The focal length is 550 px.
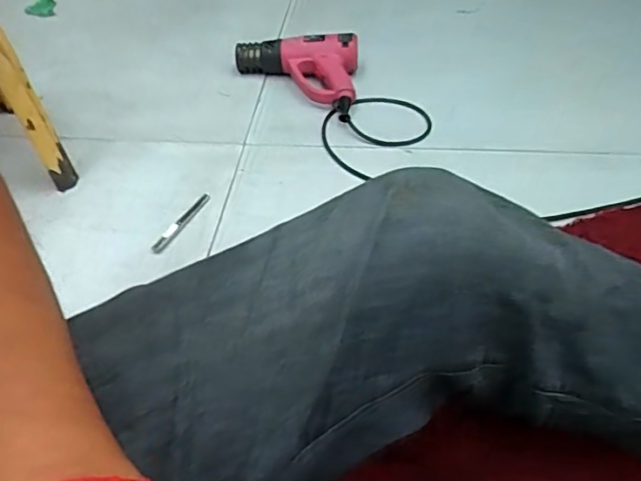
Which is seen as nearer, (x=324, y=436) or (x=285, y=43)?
(x=324, y=436)

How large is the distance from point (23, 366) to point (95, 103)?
3.036 ft

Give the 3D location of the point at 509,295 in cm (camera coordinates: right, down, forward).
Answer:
(12.1, 3.6, 35.4)

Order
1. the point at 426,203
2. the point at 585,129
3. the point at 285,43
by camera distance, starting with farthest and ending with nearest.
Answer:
the point at 585,129 > the point at 285,43 > the point at 426,203

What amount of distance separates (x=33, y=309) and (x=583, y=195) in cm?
81.0

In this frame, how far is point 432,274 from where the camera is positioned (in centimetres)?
34.2

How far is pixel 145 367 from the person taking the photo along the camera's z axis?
329 mm

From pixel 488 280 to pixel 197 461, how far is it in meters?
0.21

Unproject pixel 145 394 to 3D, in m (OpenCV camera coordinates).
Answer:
(-0.103, 0.091, 0.325)

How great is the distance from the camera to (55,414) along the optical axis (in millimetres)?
217

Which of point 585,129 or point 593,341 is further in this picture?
point 585,129

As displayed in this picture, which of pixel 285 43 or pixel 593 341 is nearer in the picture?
pixel 593 341

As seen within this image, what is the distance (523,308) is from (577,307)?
4.5cm

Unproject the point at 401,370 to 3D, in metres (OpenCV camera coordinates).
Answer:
(0.051, 0.082, 0.347)

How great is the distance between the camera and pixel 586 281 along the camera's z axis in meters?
0.38

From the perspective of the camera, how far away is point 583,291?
37.4cm

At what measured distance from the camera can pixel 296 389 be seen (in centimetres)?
32.1

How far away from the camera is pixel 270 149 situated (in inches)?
34.91

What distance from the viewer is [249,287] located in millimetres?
348

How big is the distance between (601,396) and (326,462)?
194 millimetres

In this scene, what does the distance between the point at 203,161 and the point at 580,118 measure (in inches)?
47.23

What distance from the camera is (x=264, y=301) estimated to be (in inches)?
13.35

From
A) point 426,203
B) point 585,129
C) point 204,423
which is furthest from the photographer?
point 585,129
